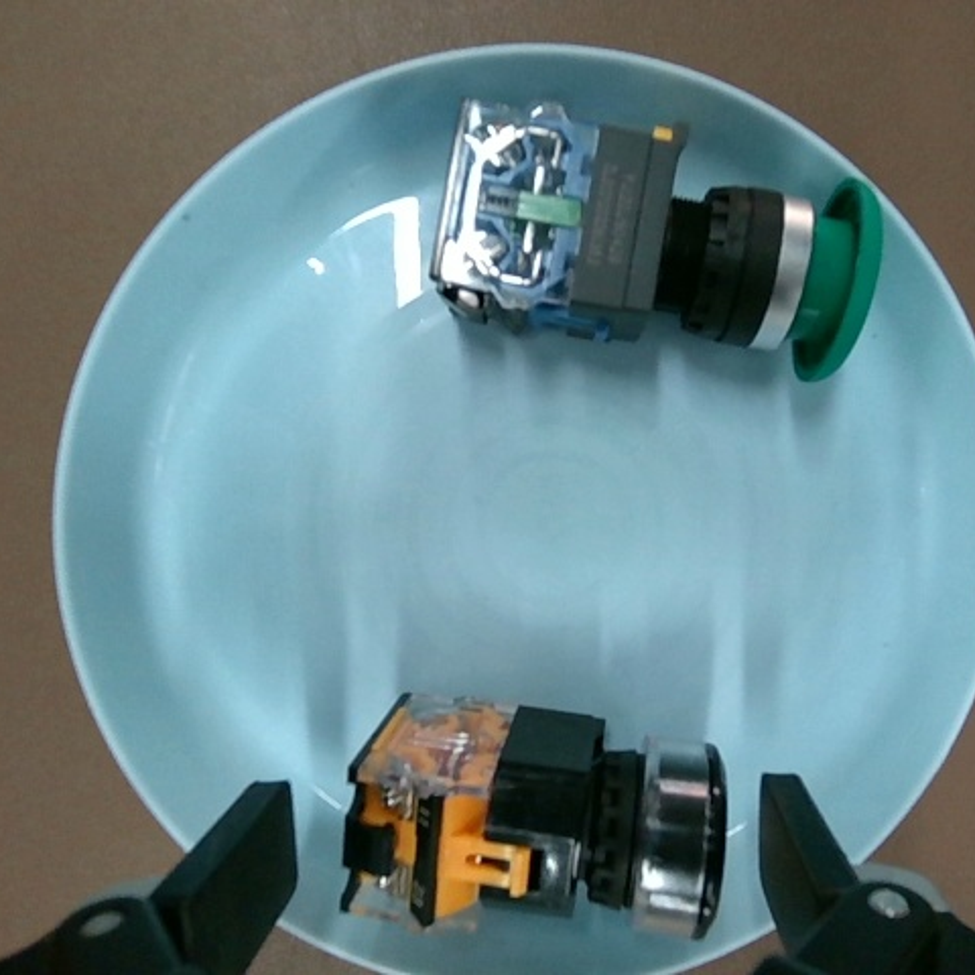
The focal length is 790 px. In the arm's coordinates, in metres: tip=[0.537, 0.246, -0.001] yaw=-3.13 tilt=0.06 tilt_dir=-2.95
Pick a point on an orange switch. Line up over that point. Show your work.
Orange switch: at (535, 811)
Where the gripper would land: (531, 793)
Offset right in the image ≈ 0.001 m
Offset up in the image ≈ 0.008 m (measured parallel to the ground, though from here the point appears below the landing spot)
Image right, in the arm's axes = (cos(yaw), sin(yaw)) = (cos(-3.13), sin(-3.13)) = (-1.000, -0.012)
Image up, in the arm's axes = (-sin(yaw), cos(yaw)) = (0.012, -1.000)
Move = offset right * image right + offset up * image up = 0.001 * (-1.000, -0.012) + 0.008 * (0.012, -1.000) = (-0.001, -0.008) m
New position = tip + move = (0.537, 0.246) + (-0.001, -0.008) = (0.536, 0.238) m
Length of the move = sqrt((-0.001)^2 + (-0.008)^2) = 0.008 m
Lined up to begin with (within 0.02 m)? 0.008 < 0.02, so yes
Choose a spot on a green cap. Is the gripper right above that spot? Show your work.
Green cap: at (841, 281)
Where the gripper would land: (531, 793)
Offset right in the image ≈ 0.059 m
Offset up in the image ≈ 0.102 m
Image right, in the arm's axes = (cos(yaw), sin(yaw)) = (cos(-3.13), sin(-3.13)) = (-1.000, -0.012)
Image up, in the arm's axes = (-sin(yaw), cos(yaw)) = (0.012, -1.000)
Move = offset right * image right + offset up * image up = 0.059 * (-1.000, -0.012) + 0.102 * (0.012, -1.000) = (-0.058, -0.103) m
New position = tip + move = (0.537, 0.246) + (-0.058, -0.103) = (0.479, 0.143) m
Length of the move = sqrt((-0.058)^2 + (-0.103)^2) = 0.118 m
Lined up (within 0.02 m)? 0.118 >= 0.02, so no
